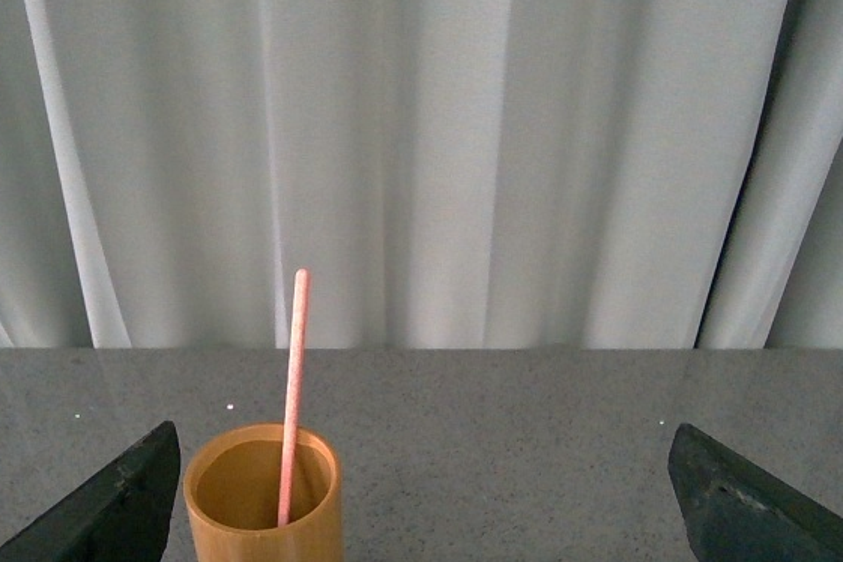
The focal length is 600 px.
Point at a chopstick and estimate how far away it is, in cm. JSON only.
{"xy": [290, 389], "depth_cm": 32.2}
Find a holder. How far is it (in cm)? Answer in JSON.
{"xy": [265, 546], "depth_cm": 27.8}
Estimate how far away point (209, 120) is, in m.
0.550
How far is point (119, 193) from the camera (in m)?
0.547
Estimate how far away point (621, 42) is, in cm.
49.9
